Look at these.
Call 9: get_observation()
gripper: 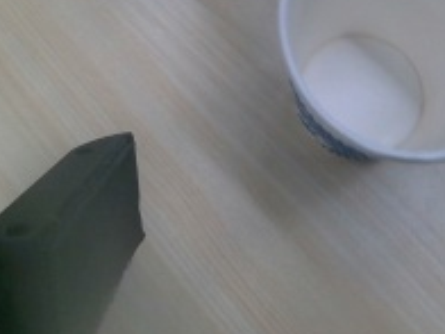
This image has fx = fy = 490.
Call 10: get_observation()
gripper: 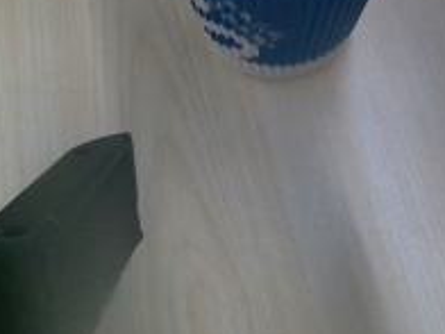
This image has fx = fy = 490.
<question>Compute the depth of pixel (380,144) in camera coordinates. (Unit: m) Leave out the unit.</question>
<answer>0.171</answer>
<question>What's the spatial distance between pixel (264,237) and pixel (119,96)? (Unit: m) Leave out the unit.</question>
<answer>0.074</answer>
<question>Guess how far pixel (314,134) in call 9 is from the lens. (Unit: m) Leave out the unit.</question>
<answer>0.208</answer>
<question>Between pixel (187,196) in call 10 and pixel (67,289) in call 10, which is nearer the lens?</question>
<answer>pixel (67,289) in call 10</answer>
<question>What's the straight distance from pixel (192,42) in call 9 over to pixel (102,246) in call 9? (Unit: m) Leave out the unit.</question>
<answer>0.157</answer>
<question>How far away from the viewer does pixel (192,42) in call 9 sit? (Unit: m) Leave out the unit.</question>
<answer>0.222</answer>
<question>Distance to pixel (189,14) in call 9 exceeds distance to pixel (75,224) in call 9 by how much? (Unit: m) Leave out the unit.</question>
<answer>0.150</answer>
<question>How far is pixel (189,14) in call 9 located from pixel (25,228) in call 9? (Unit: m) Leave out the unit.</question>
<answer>0.173</answer>
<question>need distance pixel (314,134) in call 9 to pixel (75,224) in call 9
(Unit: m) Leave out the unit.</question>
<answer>0.149</answer>
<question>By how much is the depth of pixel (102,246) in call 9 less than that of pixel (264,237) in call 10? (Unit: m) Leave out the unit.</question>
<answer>0.085</answer>
